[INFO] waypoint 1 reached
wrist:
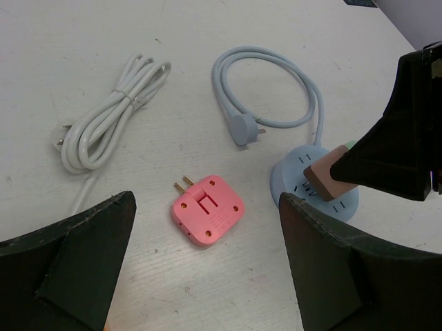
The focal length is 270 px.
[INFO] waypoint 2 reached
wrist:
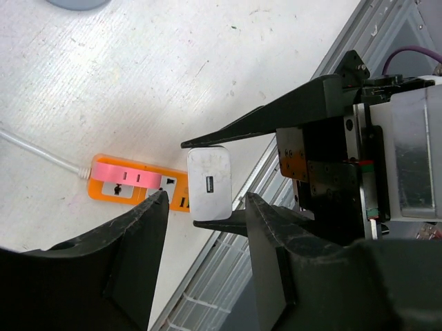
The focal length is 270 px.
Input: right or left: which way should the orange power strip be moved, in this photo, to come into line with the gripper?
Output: Right
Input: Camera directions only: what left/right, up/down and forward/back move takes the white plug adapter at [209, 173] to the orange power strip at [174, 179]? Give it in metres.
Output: Left 0.047 meters / down 0.010 meters / forward 0.141 meters
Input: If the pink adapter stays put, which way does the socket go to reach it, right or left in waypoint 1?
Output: Left
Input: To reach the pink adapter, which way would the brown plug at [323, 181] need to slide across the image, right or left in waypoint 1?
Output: Left
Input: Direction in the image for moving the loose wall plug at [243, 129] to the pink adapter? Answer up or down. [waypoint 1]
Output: Down
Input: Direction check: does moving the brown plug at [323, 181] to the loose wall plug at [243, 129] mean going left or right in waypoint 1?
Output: Left
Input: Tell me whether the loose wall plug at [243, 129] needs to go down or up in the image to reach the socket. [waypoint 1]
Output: Down
